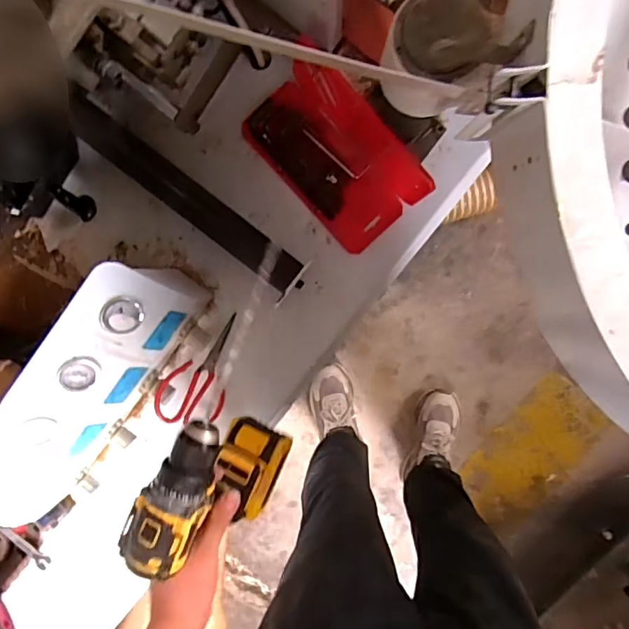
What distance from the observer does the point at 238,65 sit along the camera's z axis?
67.9cm

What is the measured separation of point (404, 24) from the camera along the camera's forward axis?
384 mm

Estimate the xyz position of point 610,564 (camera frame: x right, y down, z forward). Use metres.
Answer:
(0.713, 0.602, 1.207)

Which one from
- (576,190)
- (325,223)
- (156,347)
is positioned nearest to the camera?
(576,190)

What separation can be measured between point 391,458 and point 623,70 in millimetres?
1114

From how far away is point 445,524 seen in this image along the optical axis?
88.1cm

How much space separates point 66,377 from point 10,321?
0.734 feet

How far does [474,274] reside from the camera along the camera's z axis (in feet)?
4.10

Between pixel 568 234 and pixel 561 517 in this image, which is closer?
pixel 568 234

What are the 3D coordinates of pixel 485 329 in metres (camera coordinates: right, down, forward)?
(0.428, 0.038, 1.255)

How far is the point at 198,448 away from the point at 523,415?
105.7cm

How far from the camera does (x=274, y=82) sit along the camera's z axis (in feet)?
2.22

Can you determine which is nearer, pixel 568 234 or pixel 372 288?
pixel 568 234

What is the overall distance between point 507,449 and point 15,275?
1174 millimetres

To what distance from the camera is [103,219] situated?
715mm

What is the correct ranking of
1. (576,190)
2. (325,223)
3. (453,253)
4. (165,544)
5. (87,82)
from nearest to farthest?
1. (576,190)
2. (165,544)
3. (87,82)
4. (325,223)
5. (453,253)

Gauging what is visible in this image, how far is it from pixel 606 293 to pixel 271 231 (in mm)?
464

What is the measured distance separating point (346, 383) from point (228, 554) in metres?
0.58

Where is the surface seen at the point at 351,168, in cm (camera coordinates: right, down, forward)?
(4.9, -19.5, 66.8)

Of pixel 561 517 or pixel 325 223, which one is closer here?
pixel 325 223

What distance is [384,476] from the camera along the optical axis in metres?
1.33

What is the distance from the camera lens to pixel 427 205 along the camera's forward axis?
68.4 centimetres

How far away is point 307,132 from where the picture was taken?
0.66 metres
